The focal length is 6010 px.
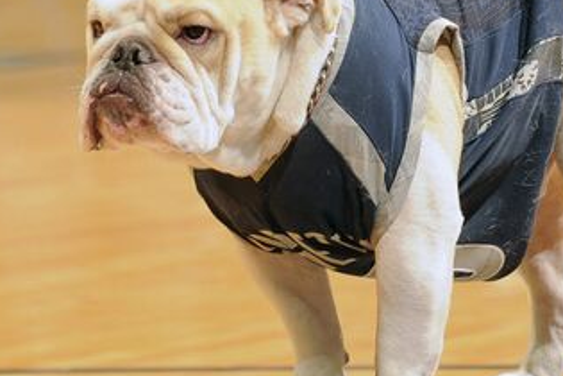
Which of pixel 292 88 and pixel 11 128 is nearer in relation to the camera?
pixel 292 88

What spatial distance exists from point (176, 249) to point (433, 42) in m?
5.52

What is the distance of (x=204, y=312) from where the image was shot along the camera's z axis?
465 inches

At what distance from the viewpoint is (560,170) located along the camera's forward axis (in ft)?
28.0

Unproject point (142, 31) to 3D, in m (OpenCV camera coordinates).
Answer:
(-0.17, -0.19, 7.44)

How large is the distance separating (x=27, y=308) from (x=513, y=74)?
3962mm

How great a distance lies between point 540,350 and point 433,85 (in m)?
1.10

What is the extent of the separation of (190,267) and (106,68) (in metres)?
5.42

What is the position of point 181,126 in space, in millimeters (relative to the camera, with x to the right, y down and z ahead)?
(-122, -75, 7318)

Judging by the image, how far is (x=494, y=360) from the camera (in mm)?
10602

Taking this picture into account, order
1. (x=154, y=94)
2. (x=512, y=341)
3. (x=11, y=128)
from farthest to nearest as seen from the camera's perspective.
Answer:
(x=11, y=128)
(x=512, y=341)
(x=154, y=94)

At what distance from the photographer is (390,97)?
7.65 meters

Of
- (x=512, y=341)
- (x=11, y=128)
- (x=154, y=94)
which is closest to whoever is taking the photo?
(x=154, y=94)

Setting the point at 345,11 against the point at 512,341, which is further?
the point at 512,341

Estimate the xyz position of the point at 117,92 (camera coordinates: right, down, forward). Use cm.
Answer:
(-20, -12, 738)

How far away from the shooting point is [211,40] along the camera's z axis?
24.5ft

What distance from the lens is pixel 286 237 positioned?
25.4ft

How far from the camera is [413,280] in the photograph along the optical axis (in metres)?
7.74

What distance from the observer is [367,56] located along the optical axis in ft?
25.2

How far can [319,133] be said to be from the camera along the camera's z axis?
7583 mm

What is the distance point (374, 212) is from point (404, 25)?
0.29 metres

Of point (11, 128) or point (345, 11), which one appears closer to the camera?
point (345, 11)

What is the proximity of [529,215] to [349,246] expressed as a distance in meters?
0.51
